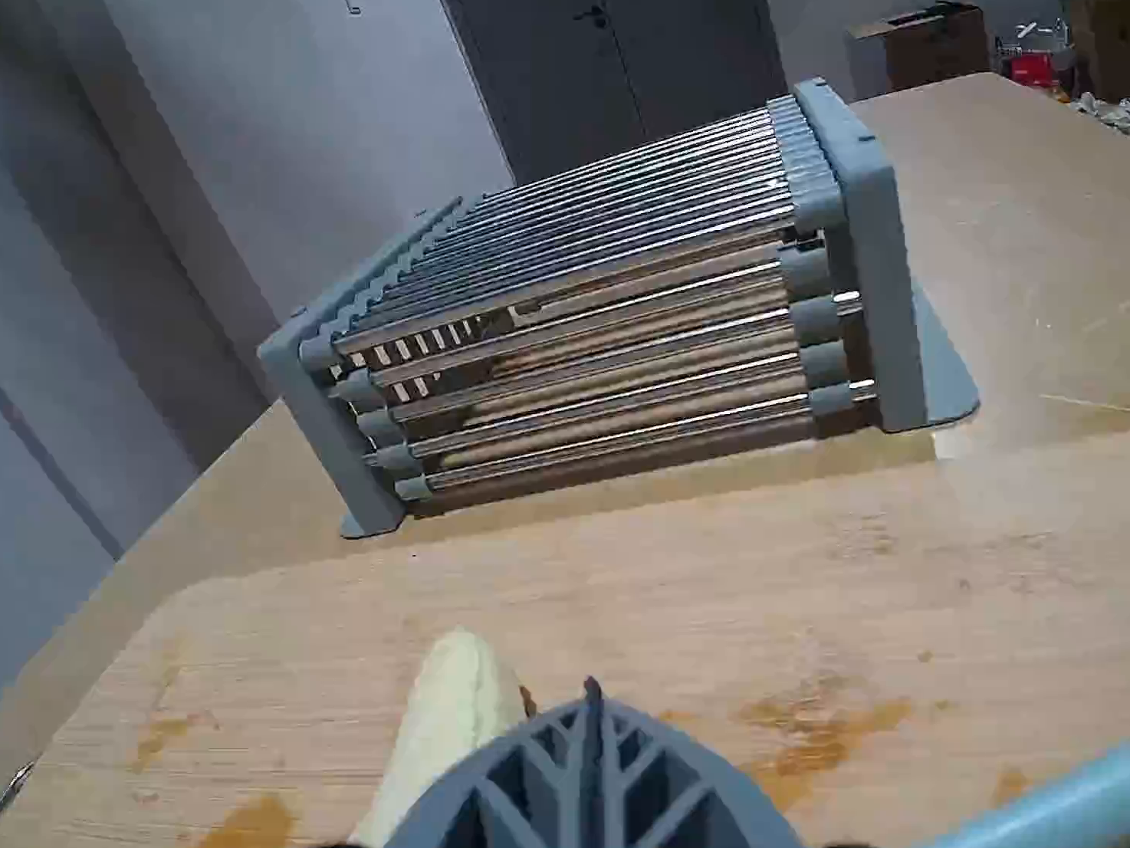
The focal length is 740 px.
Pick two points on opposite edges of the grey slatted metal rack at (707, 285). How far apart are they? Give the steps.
True size ~ 22.4 cm
Edge pixels: (310, 439), (904, 242)
Size in pixels = sqrt((904 - 310)**2 + (439 - 242)**2) = 626 px
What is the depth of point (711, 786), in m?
0.083
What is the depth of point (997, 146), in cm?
47.5
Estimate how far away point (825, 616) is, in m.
0.173
